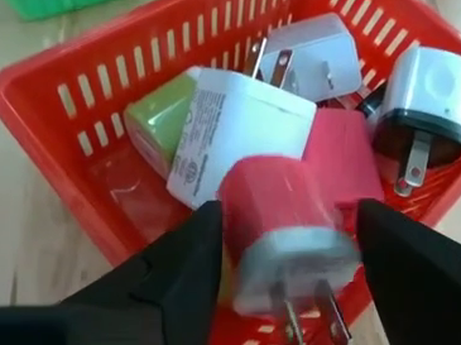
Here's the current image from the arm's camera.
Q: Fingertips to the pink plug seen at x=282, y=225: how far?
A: It's 1.4cm.
